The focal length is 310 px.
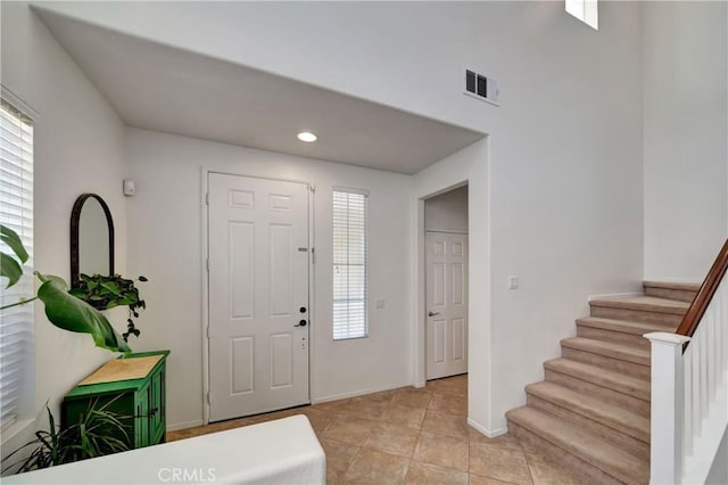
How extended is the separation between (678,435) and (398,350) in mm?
2400

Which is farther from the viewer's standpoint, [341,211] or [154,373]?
[341,211]

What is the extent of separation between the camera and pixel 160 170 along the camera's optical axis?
267cm

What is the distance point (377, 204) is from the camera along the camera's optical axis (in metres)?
3.61

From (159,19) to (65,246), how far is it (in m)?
1.29

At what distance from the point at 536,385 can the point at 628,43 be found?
159 inches

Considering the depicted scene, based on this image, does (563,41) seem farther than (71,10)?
Yes

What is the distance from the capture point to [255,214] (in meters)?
3.00

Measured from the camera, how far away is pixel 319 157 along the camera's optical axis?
128 inches

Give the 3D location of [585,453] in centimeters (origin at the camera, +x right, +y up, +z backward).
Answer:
(150, -143, -212)

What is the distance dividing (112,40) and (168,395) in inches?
102

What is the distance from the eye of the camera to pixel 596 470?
6.75ft

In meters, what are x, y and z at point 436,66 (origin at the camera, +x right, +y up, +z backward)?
(0.57, 1.38, -2.45)

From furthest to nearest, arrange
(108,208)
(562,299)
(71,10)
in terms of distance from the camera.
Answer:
(562,299) > (108,208) > (71,10)

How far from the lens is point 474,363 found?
282cm

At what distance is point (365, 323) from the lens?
352 centimetres

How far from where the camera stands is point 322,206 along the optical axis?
10.9ft

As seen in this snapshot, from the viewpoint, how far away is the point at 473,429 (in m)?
2.73

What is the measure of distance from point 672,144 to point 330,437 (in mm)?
4807

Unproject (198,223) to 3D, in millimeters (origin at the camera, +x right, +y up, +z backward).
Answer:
(-1474, 167, -2791)

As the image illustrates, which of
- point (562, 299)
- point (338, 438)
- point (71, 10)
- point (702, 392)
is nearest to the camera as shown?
point (71, 10)

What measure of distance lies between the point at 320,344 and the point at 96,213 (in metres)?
2.17

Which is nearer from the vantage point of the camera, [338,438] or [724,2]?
[338,438]
